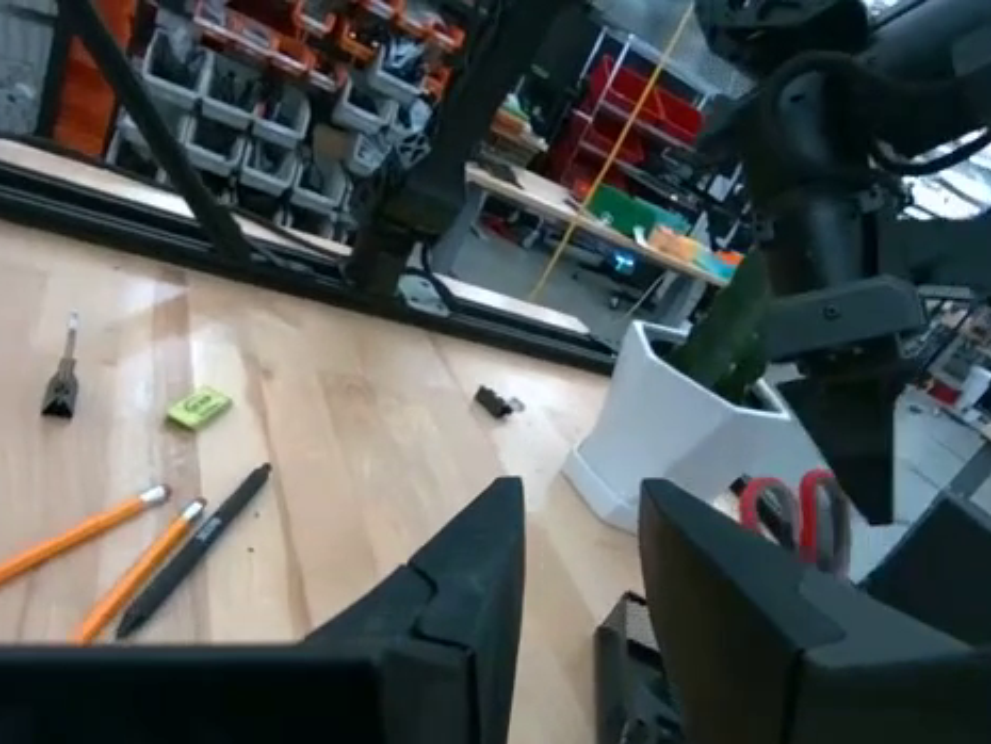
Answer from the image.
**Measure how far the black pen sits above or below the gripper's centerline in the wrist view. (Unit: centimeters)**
down by 13.7 cm

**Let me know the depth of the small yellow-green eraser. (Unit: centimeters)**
42.3 cm

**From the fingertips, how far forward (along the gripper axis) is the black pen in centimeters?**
16.9 cm

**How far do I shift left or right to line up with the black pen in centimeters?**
left by 16.8 cm

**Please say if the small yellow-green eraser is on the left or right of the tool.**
left

